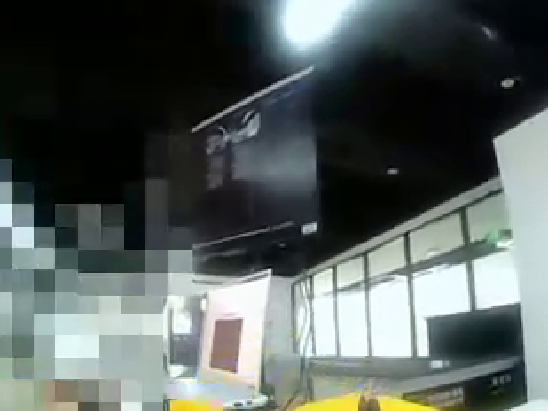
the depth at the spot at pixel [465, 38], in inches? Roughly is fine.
The camera is 77 inches from the spot at pixel [465, 38].

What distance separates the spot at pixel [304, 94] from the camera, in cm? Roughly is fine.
It's 73 centimetres away.

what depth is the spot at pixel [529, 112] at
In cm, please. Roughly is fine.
I'd say 238 centimetres.

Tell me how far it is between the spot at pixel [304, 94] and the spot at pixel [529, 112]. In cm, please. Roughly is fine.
Looks like 258 centimetres.

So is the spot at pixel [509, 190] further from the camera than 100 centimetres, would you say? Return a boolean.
True

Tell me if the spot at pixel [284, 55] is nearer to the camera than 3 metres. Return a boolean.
True

